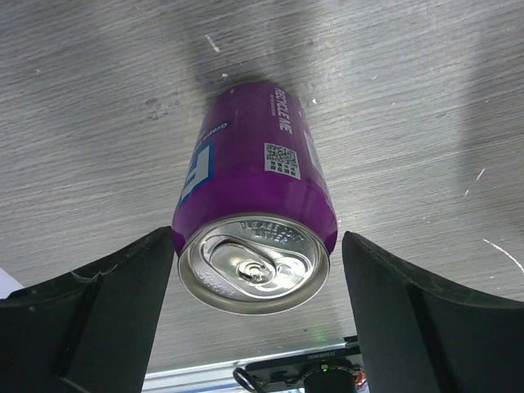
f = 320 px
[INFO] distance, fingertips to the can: 4.9 centimetres
